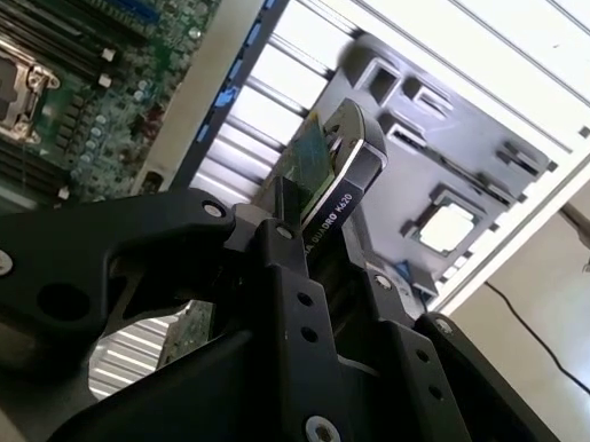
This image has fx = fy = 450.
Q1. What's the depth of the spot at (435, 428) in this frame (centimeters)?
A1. 7

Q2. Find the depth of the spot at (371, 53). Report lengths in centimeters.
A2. 36

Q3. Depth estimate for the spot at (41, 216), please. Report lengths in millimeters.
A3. 77

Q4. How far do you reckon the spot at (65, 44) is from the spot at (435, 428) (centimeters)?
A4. 38

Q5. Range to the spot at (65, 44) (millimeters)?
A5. 350

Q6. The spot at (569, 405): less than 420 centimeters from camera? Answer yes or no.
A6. yes

